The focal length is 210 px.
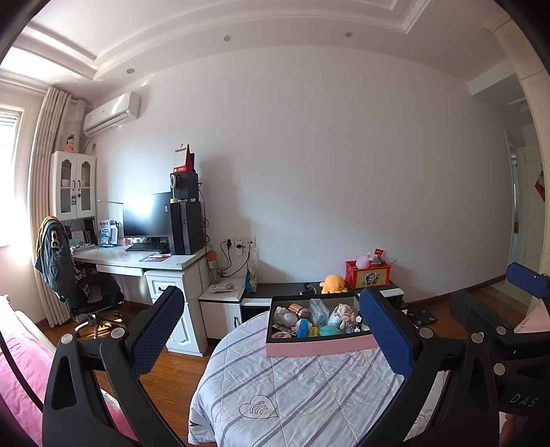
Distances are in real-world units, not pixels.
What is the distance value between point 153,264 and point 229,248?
2.083ft

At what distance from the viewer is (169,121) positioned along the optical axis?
162.7 cm

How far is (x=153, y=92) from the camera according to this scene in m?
1.612

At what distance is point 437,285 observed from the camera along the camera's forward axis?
1.592 m

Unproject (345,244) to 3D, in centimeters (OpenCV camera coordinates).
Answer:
(60.7, 14.7, 161.7)

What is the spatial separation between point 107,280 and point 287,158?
181.5 centimetres

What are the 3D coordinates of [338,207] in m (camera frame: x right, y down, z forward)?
(0.534, -0.147, 1.597)

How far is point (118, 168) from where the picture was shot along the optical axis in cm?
170.6

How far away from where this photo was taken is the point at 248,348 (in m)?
0.464

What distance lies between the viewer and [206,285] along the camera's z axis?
4.918ft

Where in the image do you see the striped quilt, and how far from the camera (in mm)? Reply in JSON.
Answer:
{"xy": [292, 395], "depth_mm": 302}

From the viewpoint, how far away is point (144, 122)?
1646 mm

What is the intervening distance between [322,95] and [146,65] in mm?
1787

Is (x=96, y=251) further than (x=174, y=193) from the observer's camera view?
Yes

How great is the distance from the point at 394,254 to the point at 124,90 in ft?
10.903

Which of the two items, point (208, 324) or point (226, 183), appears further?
point (226, 183)

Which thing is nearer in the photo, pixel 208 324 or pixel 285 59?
pixel 208 324

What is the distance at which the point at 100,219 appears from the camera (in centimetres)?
178.5
